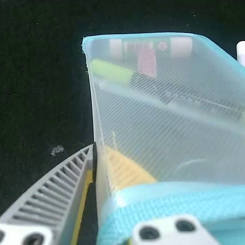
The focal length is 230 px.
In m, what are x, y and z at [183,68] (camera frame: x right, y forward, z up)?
(0.060, 0.228, 0.053)

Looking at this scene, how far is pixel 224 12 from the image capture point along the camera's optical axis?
0.805 ft

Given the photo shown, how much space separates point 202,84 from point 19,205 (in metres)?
0.19

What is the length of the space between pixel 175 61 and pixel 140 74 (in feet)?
0.13

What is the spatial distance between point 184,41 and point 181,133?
10.7cm

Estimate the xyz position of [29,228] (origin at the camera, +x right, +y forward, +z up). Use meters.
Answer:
(-0.028, 0.071, -0.032)

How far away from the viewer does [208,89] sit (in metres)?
0.21

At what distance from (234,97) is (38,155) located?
191mm

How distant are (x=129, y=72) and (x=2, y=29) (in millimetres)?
138

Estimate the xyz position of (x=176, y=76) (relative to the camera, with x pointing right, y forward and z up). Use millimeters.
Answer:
(52, 224, 44)

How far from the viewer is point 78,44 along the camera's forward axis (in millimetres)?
238

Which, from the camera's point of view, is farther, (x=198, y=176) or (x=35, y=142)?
(x=35, y=142)

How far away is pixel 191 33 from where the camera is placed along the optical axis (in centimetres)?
24.4

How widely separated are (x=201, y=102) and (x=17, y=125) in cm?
17.8

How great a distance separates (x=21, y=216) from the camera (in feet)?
0.26

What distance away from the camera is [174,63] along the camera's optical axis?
0.23m

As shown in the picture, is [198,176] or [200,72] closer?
[198,176]

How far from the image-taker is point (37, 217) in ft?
0.27

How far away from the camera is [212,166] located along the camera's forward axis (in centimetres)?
16.2

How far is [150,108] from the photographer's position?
0.20 m
